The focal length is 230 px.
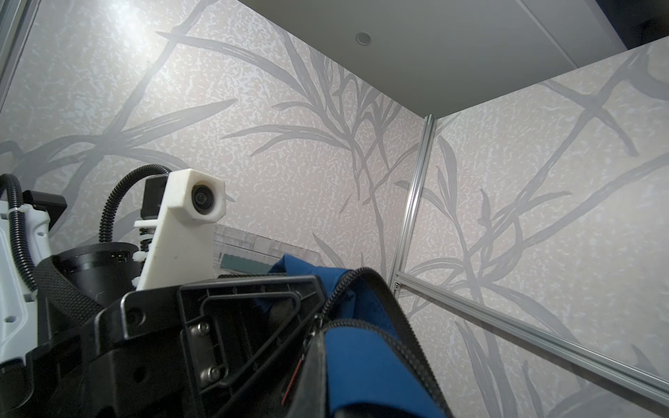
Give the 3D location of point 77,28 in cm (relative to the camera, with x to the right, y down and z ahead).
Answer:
(-51.0, -35.3, 48.4)

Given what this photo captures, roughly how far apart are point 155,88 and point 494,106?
2.906 feet

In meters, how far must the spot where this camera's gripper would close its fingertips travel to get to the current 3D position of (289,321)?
0.027

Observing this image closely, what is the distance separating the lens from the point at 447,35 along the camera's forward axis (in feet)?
3.947

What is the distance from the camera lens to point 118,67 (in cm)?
51.3

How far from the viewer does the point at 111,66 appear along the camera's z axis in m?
0.507

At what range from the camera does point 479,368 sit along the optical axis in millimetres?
548

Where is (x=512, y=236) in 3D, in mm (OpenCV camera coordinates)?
(445, 57, 560)

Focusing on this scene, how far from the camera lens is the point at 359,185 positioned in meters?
0.766

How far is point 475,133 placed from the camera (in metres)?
0.707

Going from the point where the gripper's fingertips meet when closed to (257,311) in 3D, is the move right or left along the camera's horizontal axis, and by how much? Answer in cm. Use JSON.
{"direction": "left", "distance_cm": 4.0}

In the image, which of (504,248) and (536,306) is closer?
(536,306)

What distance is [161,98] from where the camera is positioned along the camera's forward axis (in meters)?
0.545

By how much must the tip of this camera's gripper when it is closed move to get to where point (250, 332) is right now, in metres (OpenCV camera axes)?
(-0.043, 0.015, 0.042)

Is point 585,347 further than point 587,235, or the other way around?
point 587,235

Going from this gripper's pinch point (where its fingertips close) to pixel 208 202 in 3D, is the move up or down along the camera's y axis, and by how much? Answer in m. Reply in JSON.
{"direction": "up", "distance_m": 0.056}

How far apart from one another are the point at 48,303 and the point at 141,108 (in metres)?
0.518

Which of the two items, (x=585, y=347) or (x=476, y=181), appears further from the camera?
(x=476, y=181)

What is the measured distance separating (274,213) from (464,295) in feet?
1.810

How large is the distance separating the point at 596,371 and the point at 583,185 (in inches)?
12.44

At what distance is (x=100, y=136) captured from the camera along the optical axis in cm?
50.4

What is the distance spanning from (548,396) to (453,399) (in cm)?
20.6

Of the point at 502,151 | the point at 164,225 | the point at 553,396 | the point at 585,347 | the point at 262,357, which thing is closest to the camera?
the point at 262,357

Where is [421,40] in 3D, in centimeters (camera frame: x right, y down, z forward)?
(49.2, -82.7, 121.7)

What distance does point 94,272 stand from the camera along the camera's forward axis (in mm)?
169

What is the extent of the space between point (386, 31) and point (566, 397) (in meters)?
1.327

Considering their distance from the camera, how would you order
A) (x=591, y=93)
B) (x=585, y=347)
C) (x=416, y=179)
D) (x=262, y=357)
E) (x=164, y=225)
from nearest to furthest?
(x=262, y=357), (x=164, y=225), (x=585, y=347), (x=591, y=93), (x=416, y=179)
